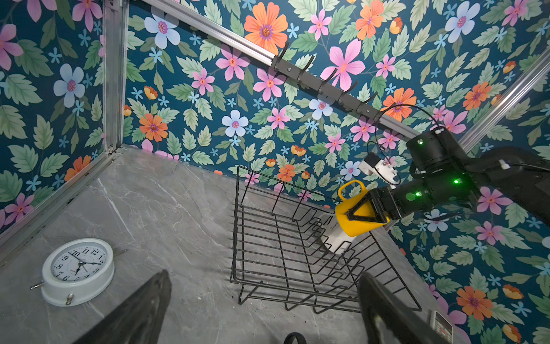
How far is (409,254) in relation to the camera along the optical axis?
84.1cm

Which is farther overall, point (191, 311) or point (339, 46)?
point (339, 46)

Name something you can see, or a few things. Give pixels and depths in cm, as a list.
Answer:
- white clock (78, 271): 29.6 cm

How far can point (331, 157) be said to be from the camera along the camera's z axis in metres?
0.76

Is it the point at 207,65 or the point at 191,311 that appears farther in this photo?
the point at 207,65

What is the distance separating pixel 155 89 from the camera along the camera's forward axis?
57.7 cm

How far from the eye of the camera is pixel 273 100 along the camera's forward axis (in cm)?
62.8

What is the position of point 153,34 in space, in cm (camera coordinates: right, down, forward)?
(-29.4, -34.8, 51.1)

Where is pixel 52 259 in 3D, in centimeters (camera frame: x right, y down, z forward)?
(-31.6, 12.0, 28.7)

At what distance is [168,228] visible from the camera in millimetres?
458

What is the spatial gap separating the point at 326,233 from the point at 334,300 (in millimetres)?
168

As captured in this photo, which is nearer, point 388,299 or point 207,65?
point 388,299

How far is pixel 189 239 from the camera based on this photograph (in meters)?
0.46

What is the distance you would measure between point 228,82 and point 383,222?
53.8 cm

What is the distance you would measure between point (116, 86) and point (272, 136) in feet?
1.59

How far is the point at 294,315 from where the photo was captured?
0.42 m

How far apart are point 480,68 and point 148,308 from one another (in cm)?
98.3

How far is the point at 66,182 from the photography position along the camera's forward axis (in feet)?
1.63
